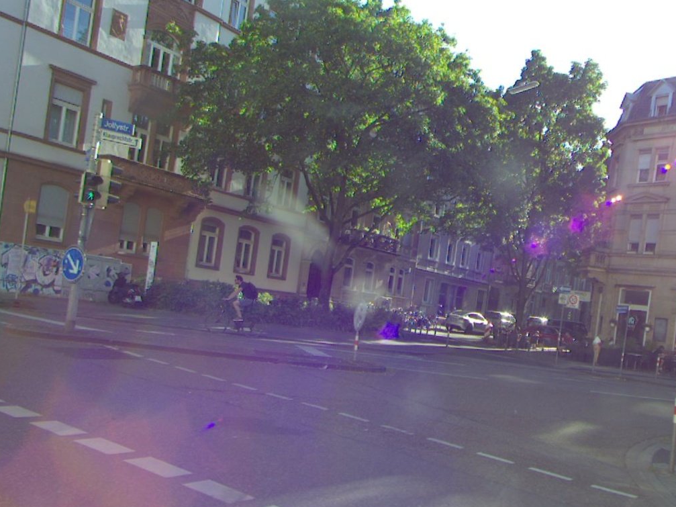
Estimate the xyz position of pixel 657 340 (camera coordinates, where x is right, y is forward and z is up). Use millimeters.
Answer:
(15886, 30921, -4110)

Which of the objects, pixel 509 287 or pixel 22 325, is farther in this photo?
pixel 509 287

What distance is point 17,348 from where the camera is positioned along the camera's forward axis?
11.1 meters

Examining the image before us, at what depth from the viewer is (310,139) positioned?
76.2 feet

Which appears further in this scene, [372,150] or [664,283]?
[664,283]

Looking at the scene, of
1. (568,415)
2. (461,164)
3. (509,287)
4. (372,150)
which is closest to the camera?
(568,415)

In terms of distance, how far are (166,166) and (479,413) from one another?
84.4 feet

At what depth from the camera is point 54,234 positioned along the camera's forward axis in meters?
31.7

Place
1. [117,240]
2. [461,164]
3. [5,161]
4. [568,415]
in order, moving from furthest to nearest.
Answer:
[117,240] → [5,161] → [461,164] → [568,415]

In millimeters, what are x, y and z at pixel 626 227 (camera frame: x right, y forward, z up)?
(15432, 33822, 1368)

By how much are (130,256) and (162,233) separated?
2.06 m

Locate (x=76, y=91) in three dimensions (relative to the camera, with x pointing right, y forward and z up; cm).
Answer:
(-1049, 2979, 631)

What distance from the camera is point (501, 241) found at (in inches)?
1240

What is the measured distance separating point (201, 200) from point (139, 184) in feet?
10.5

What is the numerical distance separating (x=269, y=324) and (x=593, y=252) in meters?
21.2

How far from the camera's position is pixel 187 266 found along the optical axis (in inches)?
1345

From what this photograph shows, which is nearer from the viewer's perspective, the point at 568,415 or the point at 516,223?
the point at 568,415

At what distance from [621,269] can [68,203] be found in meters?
26.4

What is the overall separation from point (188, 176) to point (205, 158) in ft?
3.36

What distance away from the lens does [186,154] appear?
89.0ft

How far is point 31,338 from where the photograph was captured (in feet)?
40.8

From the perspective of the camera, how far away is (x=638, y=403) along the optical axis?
1545cm

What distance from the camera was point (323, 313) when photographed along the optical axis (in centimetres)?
3064
